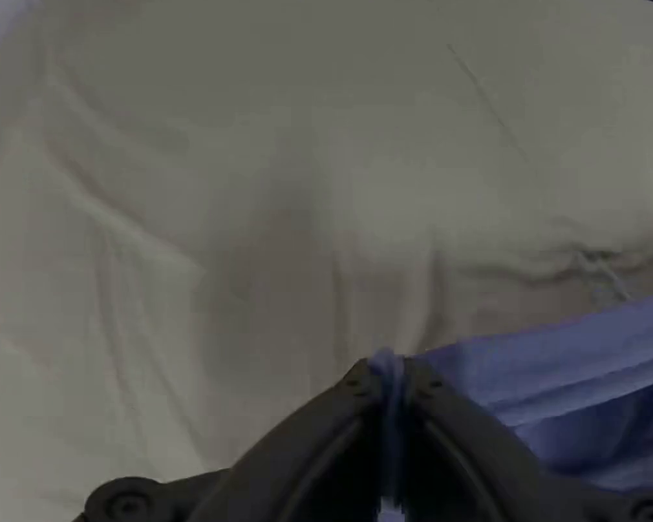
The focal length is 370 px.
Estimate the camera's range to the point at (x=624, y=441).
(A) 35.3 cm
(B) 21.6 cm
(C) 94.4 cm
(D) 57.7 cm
B

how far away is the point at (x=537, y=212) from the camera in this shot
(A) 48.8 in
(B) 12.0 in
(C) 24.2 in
B

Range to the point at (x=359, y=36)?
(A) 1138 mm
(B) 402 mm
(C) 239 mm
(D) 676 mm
B

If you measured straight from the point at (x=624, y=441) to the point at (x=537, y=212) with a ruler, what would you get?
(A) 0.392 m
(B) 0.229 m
B

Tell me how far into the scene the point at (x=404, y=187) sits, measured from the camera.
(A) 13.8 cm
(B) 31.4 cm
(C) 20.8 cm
B

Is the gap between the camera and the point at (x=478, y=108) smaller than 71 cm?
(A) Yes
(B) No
A

